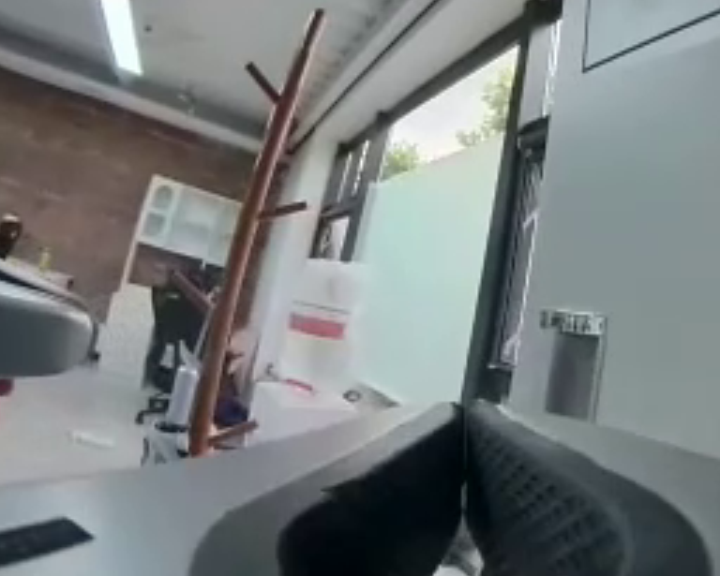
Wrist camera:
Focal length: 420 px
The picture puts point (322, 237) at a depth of four hundred nine centimetres.
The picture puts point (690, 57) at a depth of seventeen centimetres.
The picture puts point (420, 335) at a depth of two hundred twelve centimetres.
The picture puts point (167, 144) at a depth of four hundred forty centimetres.
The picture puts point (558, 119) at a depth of twenty-seven centimetres.
